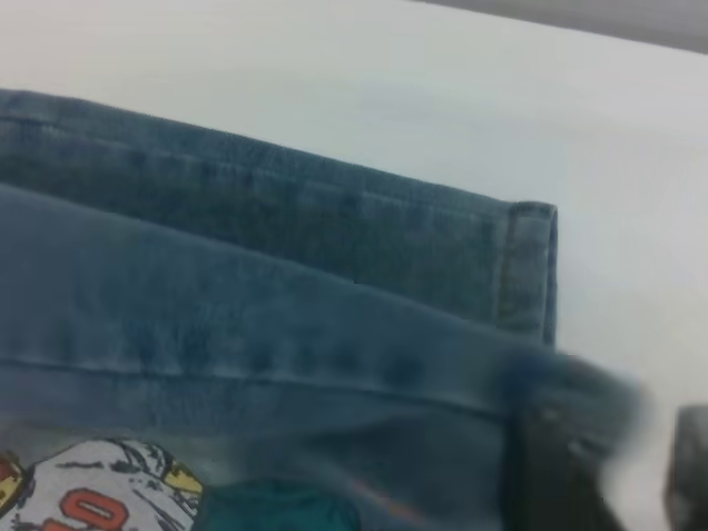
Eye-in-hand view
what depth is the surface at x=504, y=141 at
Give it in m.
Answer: 0.323 meters.
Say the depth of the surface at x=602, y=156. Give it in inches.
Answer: I'd say 12.5 inches.
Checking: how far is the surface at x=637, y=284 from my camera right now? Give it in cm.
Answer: I'd say 28.4 centimeters.
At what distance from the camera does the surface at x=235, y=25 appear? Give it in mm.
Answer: 365 millimeters.
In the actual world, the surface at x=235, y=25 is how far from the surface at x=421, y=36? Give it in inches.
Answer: Estimated: 3.9 inches.
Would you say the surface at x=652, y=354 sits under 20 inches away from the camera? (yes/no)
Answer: Yes
